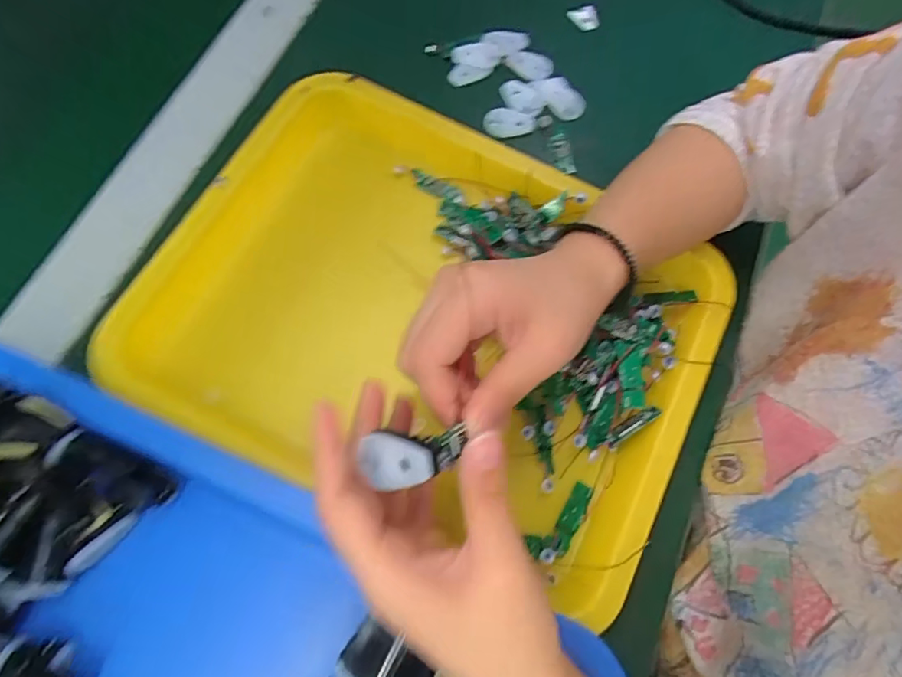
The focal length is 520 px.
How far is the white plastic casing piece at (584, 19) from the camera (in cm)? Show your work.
Opposite edges: (567, 17), (598, 17)
Real span: about 2.6 cm
Span in pixels = 598 - 567 = 31 px
Distance from the camera = focal length * real span / span in pixels = 520 * 2.6 / 31 = 43.6 cm
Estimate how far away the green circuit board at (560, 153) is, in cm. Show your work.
Opposite edges: (555, 133), (569, 175)
Real span: about 3.3 cm
Span in pixels = sqrt((569 - 555)^2 + (175 - 133)^2) = 44 px
Distance from the camera = focal length * real span / span in pixels = 520 * 3.3 / 44 = 39.0 cm
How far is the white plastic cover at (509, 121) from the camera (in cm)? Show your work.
Opposite edges: (483, 119), (534, 130)
Real span: about 4.0 cm
Span in pixels = sqrt((534 - 483)^2 + (130 - 119)^2) = 52 px
Distance from the camera = focal length * real span / span in pixels = 520 * 4.0 / 52 = 40.0 cm
